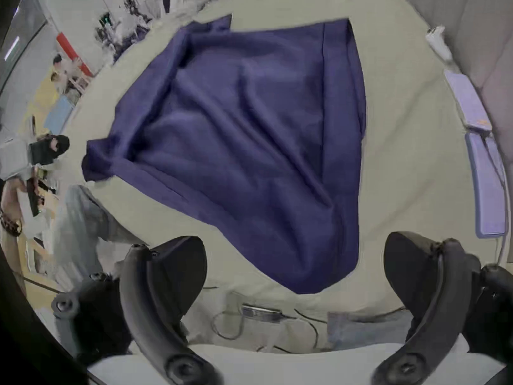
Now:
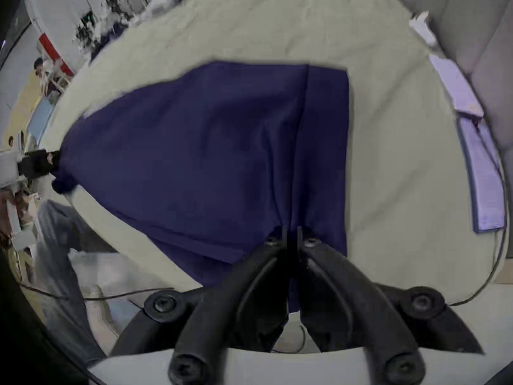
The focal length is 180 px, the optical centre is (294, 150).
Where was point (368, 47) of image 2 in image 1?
[389, 64]
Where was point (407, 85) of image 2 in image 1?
[422, 100]
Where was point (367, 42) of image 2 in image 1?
[388, 59]
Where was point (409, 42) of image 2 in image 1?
[425, 57]
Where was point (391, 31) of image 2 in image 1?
[408, 47]
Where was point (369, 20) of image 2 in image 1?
[389, 35]
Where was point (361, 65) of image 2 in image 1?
[383, 82]
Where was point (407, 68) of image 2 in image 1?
[423, 84]
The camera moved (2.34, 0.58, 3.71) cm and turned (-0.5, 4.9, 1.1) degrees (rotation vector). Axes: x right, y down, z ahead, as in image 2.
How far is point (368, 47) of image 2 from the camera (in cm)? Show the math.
Same point in image 1: (389, 64)
Lens distortion: too large to triangulate
Depth by eye ≈ 23.5 cm
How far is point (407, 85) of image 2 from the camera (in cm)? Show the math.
Same point in image 1: (422, 100)
Lens distortion: too large to triangulate
Depth by eye ≈ 20.3 cm
